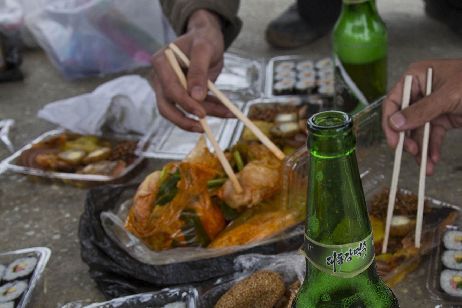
Seen from the camera, the surface at (104,108) lies at a depth of 1025 millimetres.
Between the wooden chopstick at (397,165) and the surface at (55,147), the distance is 496 millimetres.
The distance from the camera to the wooden chopstick at (397,165) is 741 millimetres.
The distance of the surface at (343,63) from the surface at (104,108) is about 319 millimetres.
